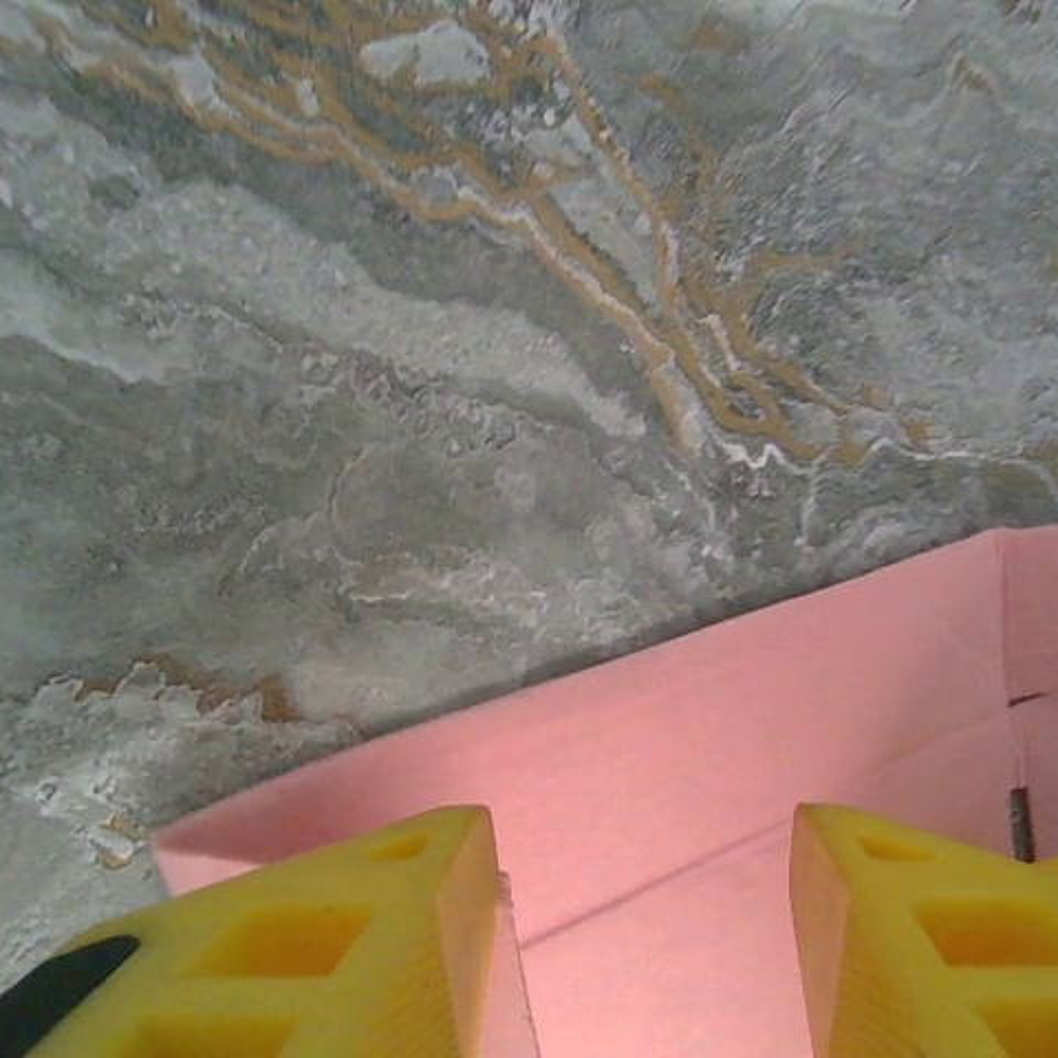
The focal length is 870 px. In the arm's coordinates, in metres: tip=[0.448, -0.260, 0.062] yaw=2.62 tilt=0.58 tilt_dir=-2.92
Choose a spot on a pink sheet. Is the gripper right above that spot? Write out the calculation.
Pink sheet: at (644, 781)
Going straight down, the gripper lands at: (526, 750)
Error right in the image ≈ 0.020 m
Error up in the image ≈ -0.008 m
Image right, in the arm's axes = (cos(yaw), sin(yaw)) = (cos(2.62), sin(2.62)) = (-0.867, 0.498)
Image up, in the arm's axes = (-sin(yaw), cos(yaw)) = (-0.498, -0.867)
Move = error right × image right + error up × image up = 0.020 × (-0.867, 0.498) + (-0.008) × (-0.498, -0.867) = (-0.013, 0.017) m
Goal = tip + move = (0.448, -0.260) + (-0.013, 0.017) = (0.435, -0.243) m
Length of the move = √((-0.013)² + 0.017²) = 0.021 m
Lined up (within 0.02 m)? 0.021 ≥ 0.02, so no
